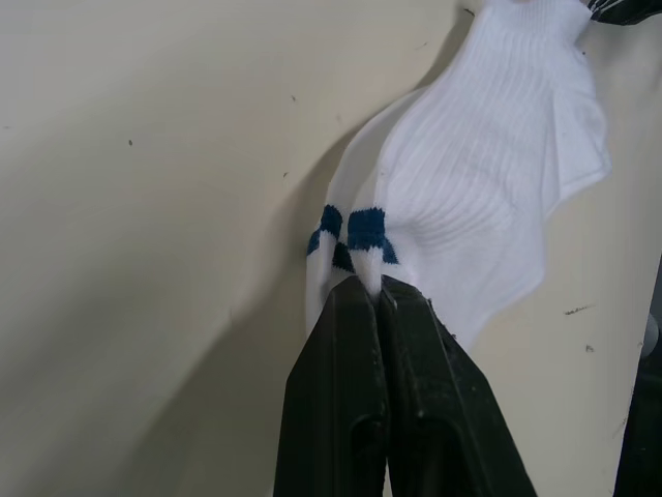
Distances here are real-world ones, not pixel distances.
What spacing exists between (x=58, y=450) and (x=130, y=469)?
0.016m

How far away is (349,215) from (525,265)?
70 millimetres

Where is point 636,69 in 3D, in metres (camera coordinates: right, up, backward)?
(0.208, 0.119, -0.273)

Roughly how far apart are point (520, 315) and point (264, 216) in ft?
0.351

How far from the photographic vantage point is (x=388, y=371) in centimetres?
6.8

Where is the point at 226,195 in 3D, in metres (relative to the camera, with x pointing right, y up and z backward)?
(-0.030, 0.015, -0.118)

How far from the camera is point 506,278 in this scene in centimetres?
13.2

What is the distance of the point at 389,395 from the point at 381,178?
6.1 centimetres

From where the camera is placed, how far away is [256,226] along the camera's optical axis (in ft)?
0.389

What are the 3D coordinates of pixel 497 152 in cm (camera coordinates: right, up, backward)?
(5.8, 3.2, -14.0)

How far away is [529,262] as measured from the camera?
138mm

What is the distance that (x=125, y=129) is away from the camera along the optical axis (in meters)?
0.112

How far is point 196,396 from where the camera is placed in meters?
0.100

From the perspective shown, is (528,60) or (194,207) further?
(528,60)

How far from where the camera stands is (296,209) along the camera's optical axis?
0.410ft

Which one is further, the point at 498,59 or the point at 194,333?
the point at 498,59

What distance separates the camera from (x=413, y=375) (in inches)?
2.41

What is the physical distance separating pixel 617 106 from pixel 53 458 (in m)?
0.318

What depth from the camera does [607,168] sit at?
0.201 m

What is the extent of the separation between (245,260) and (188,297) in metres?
0.018

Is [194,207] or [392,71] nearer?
[194,207]
